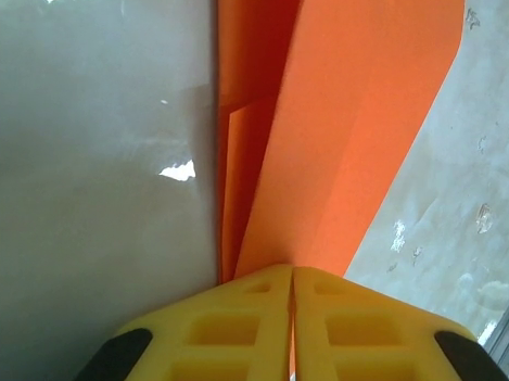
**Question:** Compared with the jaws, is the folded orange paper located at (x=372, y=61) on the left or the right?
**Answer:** Right, no doubt.

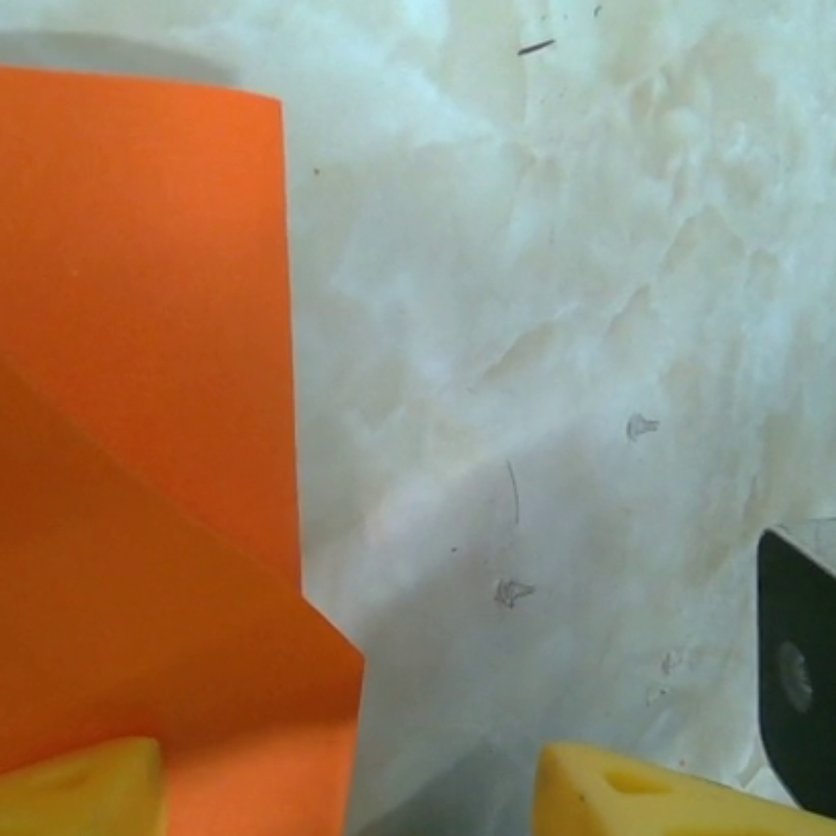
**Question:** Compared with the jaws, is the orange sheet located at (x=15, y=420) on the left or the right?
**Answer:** Left, no doubt.

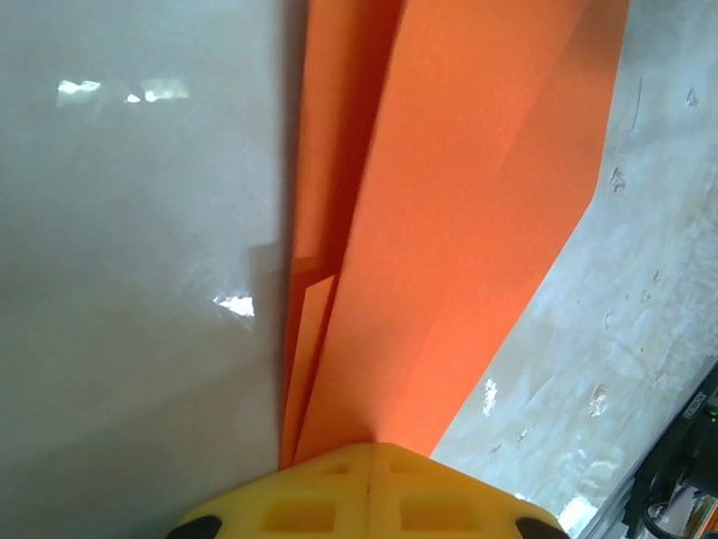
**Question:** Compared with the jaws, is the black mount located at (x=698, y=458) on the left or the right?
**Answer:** Right, no doubt.

